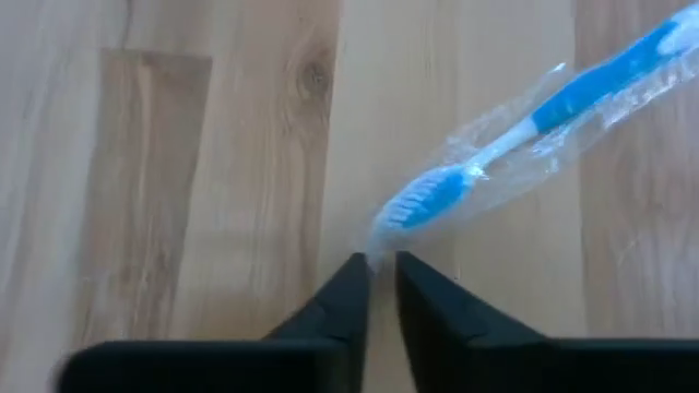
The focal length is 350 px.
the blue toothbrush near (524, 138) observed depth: 124mm.
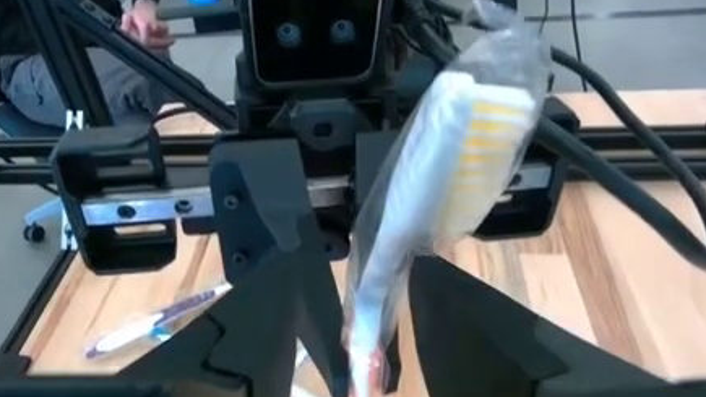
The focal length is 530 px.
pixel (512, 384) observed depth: 66mm.
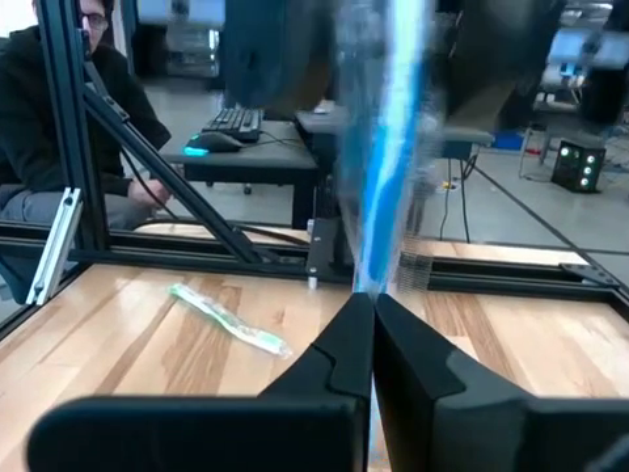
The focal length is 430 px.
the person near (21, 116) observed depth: 1131mm.
